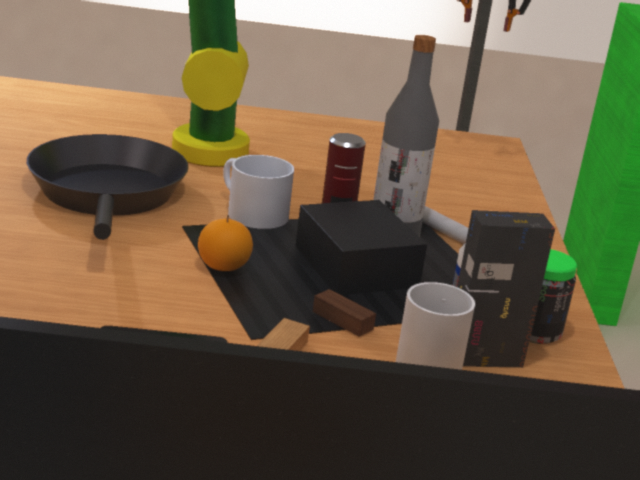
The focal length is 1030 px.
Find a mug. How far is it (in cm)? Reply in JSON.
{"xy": [433, 329], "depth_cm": 111.0}
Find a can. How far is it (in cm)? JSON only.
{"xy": [343, 168], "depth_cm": 149.7}
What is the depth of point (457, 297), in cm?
116.4
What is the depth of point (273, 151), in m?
1.807
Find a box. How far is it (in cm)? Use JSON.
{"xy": [360, 246], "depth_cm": 133.9}
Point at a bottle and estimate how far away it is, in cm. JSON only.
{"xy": [409, 141], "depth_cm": 143.4}
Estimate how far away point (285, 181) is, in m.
1.494
